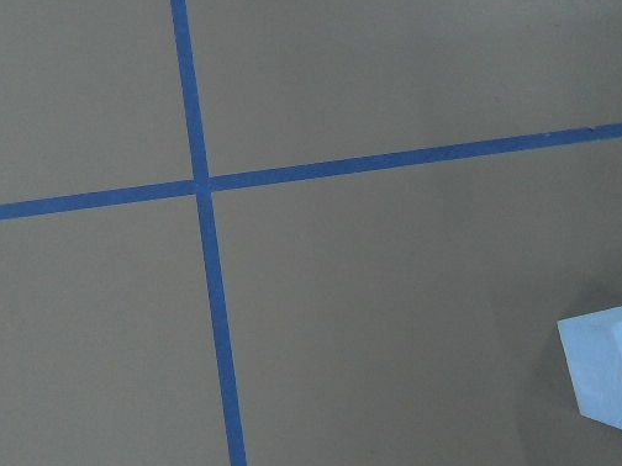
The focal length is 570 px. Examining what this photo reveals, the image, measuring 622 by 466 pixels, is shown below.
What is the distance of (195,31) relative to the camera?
1.272 ft

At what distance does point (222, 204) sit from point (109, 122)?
0.304 feet

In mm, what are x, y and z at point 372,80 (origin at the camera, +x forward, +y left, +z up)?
(393, -42, 104)

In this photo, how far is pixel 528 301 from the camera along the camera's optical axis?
1.261 feet

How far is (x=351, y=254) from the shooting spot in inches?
14.89

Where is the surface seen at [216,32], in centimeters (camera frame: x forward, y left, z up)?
(38.9, 6.4, 13.7)

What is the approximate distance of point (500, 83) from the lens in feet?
1.313

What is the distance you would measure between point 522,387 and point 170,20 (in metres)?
0.339

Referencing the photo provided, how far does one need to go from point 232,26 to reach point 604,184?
0.905 feet

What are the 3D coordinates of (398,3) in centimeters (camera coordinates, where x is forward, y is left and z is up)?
(40.1, -6.1, 16.0)

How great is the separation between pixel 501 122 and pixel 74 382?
0.329 m

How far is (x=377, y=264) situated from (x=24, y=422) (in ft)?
0.798

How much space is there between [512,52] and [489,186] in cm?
9.8

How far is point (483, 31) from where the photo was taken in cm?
40.4

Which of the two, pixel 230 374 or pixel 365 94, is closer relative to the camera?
pixel 230 374

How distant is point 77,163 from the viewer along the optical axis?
0.371 meters

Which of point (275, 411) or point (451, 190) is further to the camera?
point (451, 190)

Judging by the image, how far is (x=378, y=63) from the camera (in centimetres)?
39.5

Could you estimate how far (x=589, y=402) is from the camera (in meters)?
0.359

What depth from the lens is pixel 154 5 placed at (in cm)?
38.8
